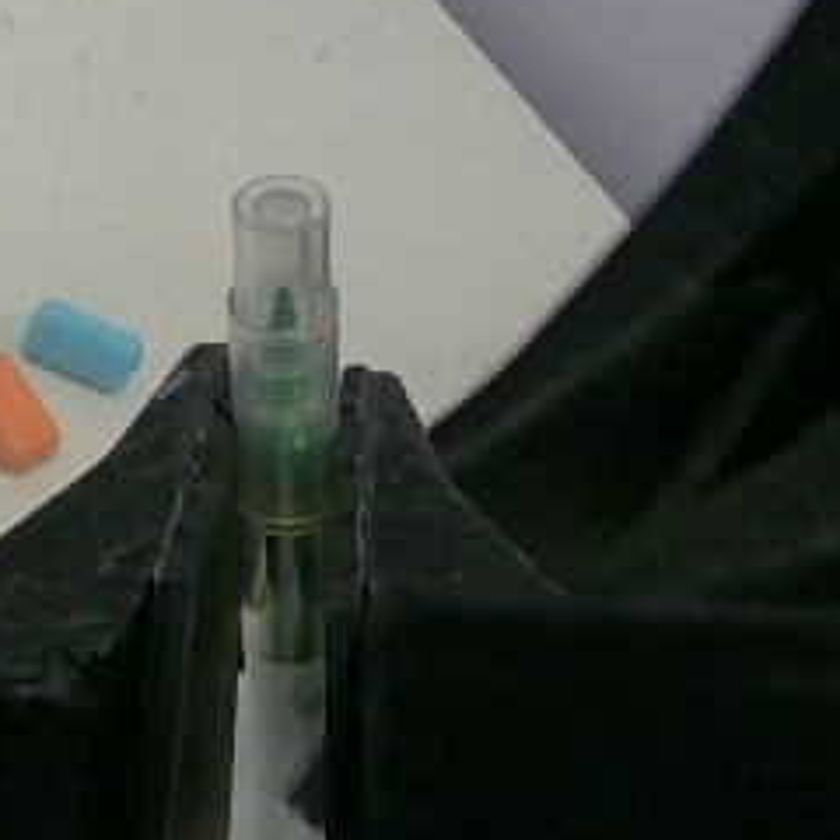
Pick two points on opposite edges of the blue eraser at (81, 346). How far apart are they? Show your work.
Physical size ≈ 4.4 cm
Endpoints: (27, 325), (137, 369)
Size in pixels = √((137 − 27)² + (369 − 325)²) = 118 px
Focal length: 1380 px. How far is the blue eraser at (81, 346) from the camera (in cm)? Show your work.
Distance from the camera = focal length × physical size ÷ size in pixels = 1380 × 4.4 ÷ 118 = 51.5 cm
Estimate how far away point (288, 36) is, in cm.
71.9
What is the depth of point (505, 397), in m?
0.16
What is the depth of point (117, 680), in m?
0.07
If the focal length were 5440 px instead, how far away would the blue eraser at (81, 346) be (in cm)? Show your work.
Distance from the camera = focal length × physical size ÷ size in pixels = 5440 × 4.4 ÷ 118 = 202.8 cm
